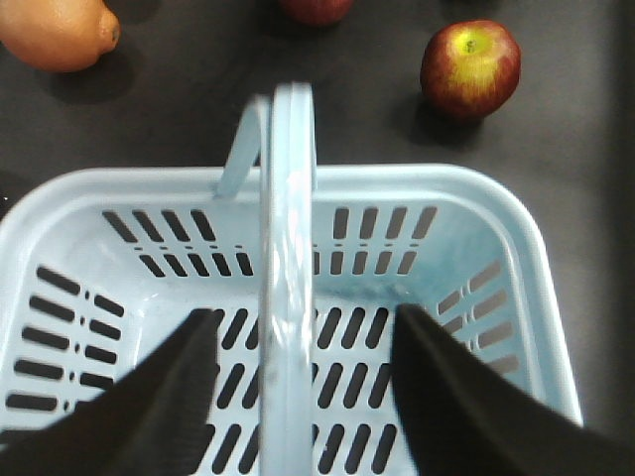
Relative to where the apple is in the frame, is the basket at pixel (x=111, y=252) up or down?
Answer:
Down
right or left: where does the basket at pixel (x=111, y=252) have to go to get to the apple?
Answer:
Right
Is the apple too wide for a parallel gripper with a 5 cm stroke?
Answer:
Yes
